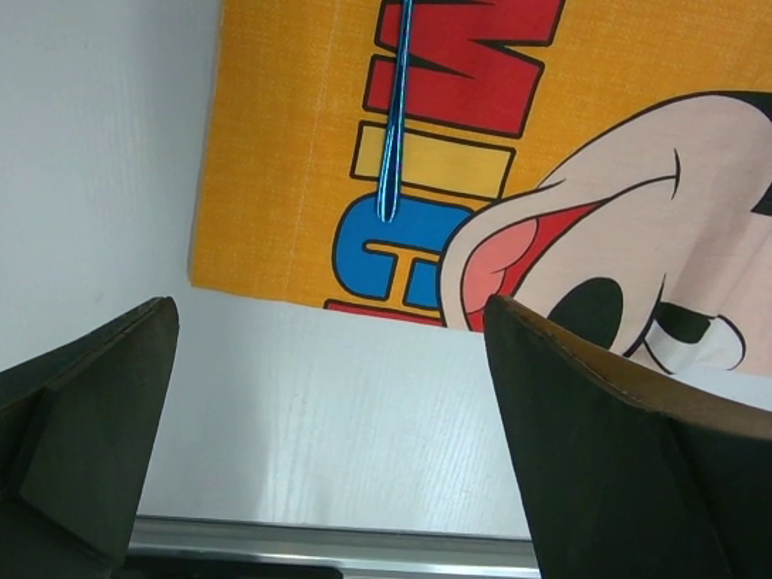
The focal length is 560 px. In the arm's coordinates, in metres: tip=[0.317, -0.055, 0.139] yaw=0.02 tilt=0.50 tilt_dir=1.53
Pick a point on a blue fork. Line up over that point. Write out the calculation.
Blue fork: at (398, 83)
Where the gripper would land: (322, 186)
Offset right in the picture ≈ 0.034 m
Offset up in the picture ≈ 0.047 m
Picture right, in the arm's axes = (cos(yaw), sin(yaw)) = (cos(0.02), sin(0.02)) = (1.000, 0.020)
Picture up, in the arm's axes = (-sin(yaw), cos(yaw)) = (-0.020, 1.000)
Move = offset right × picture right + offset up × picture up = 0.034 × (1.000, 0.020) + 0.047 × (-0.020, 1.000) = (0.033, 0.048) m
Goal = tip + move = (0.317, -0.055) + (0.033, 0.048) = (0.350, -0.007) m
Distance to move = √(0.033² + 0.048²) = 0.058 m
Lined up before the move (within 0.02 m)? 0.058 ≥ 0.02, so no
